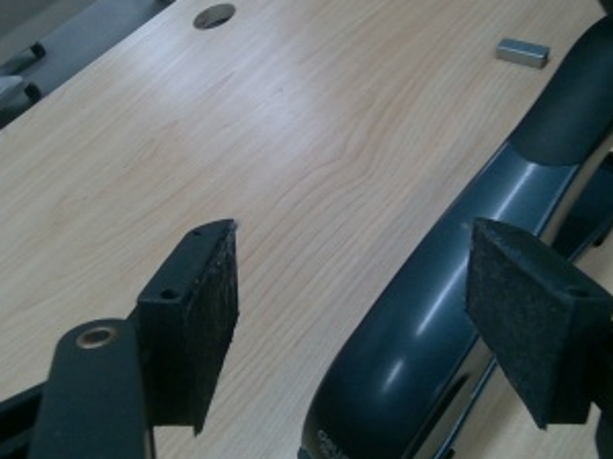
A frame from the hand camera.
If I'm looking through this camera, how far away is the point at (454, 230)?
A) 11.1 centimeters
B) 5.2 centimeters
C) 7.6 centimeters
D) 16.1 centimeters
D
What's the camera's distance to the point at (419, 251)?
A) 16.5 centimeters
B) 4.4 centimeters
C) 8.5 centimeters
A
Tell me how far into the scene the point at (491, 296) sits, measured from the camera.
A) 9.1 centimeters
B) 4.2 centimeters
A
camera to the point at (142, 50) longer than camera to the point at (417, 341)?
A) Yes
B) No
A
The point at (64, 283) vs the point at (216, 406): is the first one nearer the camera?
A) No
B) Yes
A
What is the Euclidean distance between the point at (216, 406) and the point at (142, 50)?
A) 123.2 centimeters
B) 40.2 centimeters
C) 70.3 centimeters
B
